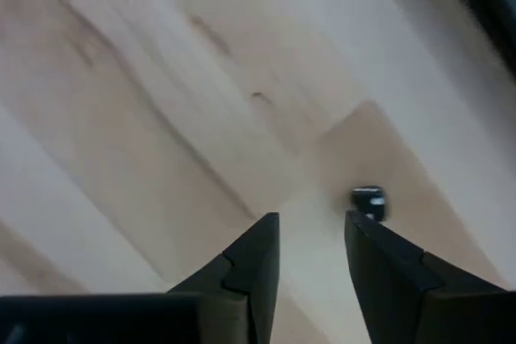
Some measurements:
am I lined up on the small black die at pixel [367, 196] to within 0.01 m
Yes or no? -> no
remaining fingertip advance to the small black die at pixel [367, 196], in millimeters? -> 34
